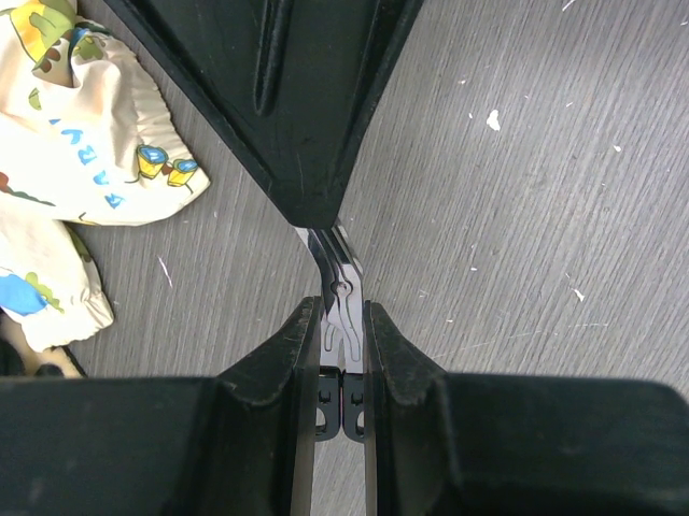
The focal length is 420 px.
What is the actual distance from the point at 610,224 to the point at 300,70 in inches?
7.95

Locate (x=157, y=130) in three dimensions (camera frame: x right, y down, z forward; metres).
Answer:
(-0.120, -0.083, 0.268)

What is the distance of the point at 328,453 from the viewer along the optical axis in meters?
0.29

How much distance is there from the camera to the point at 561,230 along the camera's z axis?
22.8 cm

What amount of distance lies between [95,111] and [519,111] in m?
0.23

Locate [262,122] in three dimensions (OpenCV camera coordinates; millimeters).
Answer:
(-18, -30, 91)

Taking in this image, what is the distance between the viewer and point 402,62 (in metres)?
0.24

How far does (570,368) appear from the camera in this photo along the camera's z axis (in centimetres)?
23.9

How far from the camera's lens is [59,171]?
251 millimetres

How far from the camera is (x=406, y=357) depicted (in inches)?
3.62

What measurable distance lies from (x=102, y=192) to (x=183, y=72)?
21.8 cm

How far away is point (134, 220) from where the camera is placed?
270 mm

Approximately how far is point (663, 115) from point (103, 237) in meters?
0.36

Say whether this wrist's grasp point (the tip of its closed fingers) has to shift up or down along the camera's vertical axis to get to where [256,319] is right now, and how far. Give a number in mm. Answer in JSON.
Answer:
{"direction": "down", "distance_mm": 25}

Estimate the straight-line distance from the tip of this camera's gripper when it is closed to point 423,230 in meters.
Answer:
0.12

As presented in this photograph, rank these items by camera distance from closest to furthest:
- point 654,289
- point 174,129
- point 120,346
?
1. point 654,289
2. point 174,129
3. point 120,346

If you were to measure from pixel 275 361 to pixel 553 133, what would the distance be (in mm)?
202

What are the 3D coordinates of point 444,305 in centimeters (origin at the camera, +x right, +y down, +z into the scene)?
(5.9, 2.8, 25.3)

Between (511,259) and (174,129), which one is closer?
(511,259)

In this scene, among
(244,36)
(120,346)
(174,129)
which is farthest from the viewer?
(120,346)

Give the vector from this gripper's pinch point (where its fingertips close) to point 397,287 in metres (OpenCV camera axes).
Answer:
(0.035, 0.000, 0.110)

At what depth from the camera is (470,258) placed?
0.24 m

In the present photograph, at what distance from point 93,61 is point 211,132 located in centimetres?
7.4

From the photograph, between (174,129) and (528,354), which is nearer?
(528,354)

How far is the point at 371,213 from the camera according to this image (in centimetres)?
25.6

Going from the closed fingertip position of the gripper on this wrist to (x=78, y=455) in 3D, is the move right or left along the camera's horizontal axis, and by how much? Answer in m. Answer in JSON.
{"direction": "left", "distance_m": 0.018}
